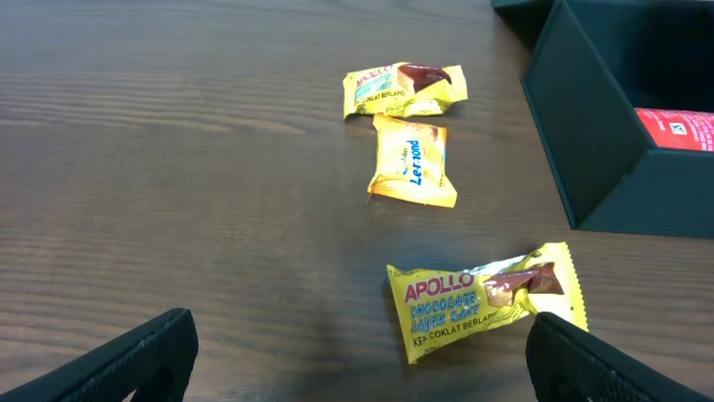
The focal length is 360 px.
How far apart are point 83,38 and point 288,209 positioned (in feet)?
1.128

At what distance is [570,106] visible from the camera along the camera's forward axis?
0.871ft

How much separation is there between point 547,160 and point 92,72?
17.10 inches

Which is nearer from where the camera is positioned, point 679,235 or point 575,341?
point 575,341

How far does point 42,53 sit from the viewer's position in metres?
0.375

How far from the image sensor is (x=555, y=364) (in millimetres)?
83

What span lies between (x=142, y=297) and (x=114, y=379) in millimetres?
174

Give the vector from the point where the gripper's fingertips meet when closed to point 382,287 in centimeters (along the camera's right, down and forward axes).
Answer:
(1.5, 1.9, 12.7)

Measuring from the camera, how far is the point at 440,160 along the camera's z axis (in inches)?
10.23

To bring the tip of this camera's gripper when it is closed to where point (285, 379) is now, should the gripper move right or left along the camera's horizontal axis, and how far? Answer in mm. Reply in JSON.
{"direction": "left", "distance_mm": 38}

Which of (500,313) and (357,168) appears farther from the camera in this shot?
(357,168)

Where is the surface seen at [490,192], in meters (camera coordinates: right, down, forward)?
(0.098, -0.007, 0.270)

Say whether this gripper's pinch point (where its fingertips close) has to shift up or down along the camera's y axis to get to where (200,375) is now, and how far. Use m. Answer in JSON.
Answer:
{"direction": "down", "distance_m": 0.058}

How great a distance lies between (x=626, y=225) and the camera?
0.240m

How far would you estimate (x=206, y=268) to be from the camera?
0.228 meters

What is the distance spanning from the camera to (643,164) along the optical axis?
195 millimetres

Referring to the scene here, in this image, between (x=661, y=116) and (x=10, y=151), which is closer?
(x=661, y=116)

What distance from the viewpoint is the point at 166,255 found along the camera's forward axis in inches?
9.19

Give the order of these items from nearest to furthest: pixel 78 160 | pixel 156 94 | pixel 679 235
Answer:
pixel 679 235 → pixel 78 160 → pixel 156 94

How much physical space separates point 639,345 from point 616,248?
0.213ft

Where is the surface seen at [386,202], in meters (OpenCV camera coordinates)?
(0.020, 0.001, 0.263)

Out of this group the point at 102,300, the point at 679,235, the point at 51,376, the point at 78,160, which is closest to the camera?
the point at 51,376

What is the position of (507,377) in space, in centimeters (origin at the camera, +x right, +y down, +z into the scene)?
(7.9, 9.4, 19.2)

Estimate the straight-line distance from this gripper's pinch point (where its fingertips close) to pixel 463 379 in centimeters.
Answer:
12.7

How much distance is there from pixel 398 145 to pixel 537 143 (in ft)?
0.421

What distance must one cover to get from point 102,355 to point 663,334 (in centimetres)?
26.9

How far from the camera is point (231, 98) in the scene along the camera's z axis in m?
0.333
